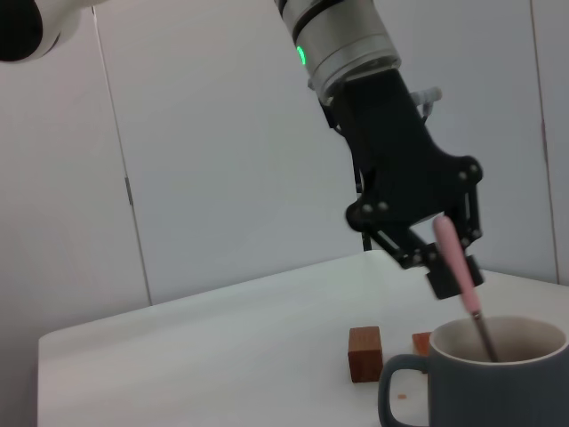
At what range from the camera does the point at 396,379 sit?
487mm

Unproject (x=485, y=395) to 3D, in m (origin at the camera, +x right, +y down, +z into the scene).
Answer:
(0.107, 0.099, 0.298)

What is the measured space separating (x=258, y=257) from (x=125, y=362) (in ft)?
1.15

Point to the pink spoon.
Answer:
(455, 257)

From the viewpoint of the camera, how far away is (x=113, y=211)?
0.84 m

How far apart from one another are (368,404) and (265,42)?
64.8 centimetres

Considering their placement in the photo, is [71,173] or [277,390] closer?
[277,390]

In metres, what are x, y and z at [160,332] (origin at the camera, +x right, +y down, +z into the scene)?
(-0.172, 0.156, 0.716)

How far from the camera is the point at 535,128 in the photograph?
67.5 centimetres

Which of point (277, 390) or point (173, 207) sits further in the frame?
point (173, 207)

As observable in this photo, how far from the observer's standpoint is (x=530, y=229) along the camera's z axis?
0.71m

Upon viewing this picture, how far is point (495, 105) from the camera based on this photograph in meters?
0.72

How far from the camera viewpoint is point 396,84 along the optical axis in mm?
344

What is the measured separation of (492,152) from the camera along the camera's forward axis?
2.430 ft

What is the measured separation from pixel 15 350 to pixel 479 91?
76.3cm

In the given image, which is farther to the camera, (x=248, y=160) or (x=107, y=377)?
(x=248, y=160)

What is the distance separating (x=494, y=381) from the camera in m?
0.30

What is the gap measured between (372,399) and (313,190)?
544mm
